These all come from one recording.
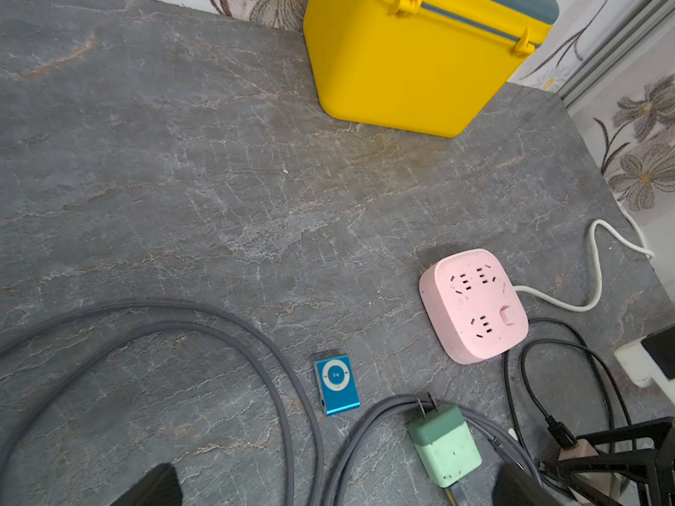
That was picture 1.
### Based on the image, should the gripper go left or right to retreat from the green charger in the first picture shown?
Left

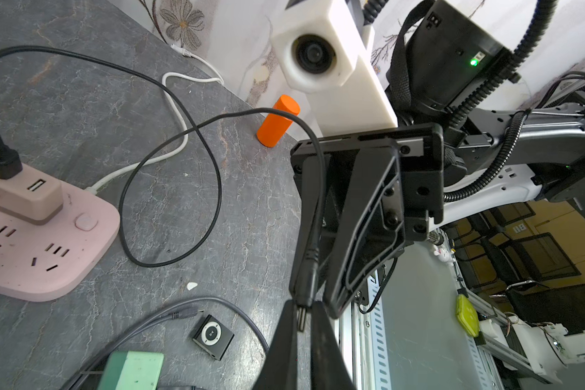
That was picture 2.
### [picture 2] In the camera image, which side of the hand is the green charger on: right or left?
Left

